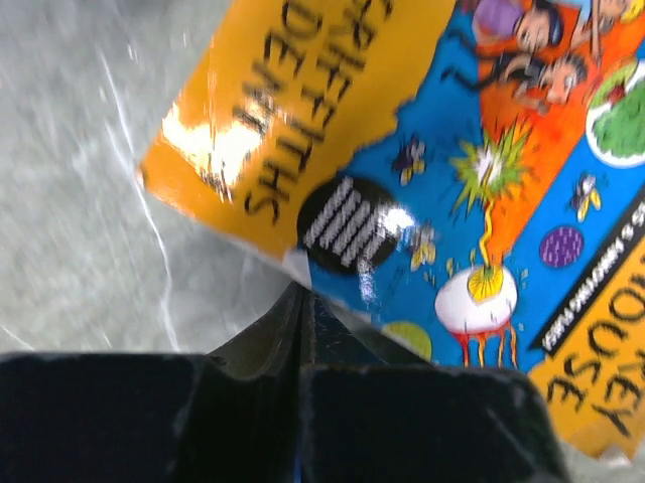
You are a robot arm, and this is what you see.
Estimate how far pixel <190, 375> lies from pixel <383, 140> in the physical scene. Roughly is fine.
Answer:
4 inches
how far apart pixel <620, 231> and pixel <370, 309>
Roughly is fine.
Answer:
3 inches
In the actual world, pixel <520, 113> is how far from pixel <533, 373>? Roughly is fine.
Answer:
4 inches
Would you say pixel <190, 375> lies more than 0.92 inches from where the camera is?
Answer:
Yes
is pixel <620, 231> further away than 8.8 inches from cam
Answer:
No
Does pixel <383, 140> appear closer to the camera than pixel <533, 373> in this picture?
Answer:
Yes
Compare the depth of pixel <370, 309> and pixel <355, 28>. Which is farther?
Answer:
Pixel <370, 309>
